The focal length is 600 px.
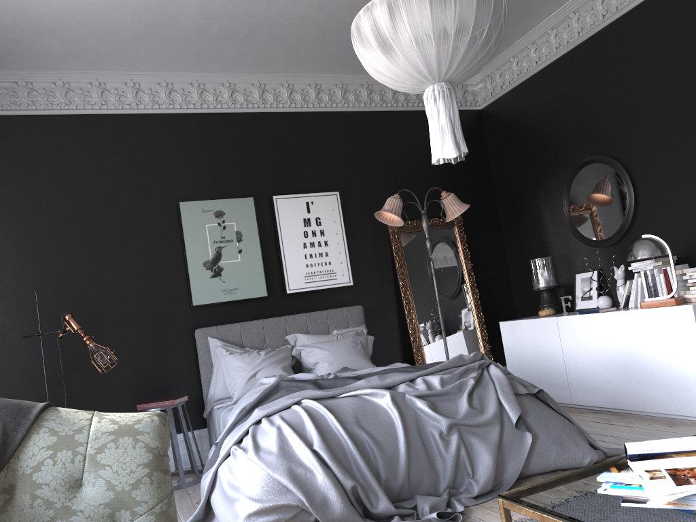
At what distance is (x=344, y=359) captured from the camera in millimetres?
5671

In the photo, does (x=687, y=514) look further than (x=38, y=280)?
No

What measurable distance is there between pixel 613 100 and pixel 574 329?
2.20 meters

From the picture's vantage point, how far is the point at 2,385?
17.5ft

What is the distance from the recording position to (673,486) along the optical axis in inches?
55.5

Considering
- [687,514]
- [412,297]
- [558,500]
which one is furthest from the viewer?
[412,297]

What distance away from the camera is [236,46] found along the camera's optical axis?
5.78 meters

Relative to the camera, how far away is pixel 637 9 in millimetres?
5355

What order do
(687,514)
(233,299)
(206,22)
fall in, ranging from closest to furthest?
(687,514) → (206,22) → (233,299)

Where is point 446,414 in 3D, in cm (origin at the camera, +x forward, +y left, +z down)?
(378, -62, 89)

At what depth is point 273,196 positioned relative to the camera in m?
6.40

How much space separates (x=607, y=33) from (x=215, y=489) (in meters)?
5.23

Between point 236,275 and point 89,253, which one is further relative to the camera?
point 236,275

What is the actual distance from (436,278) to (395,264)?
67cm

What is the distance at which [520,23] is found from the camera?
245 inches

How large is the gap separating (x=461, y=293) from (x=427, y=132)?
1984 millimetres

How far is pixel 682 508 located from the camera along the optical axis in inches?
56.3

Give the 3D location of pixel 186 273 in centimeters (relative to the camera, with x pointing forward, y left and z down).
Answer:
(602, 161, 1)

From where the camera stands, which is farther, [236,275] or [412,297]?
[412,297]

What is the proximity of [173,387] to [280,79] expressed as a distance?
135 inches

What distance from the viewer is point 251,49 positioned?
19.3 feet

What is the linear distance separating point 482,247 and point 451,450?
410 cm

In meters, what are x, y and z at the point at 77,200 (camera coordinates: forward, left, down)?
(5.74, 2.58, -0.69)
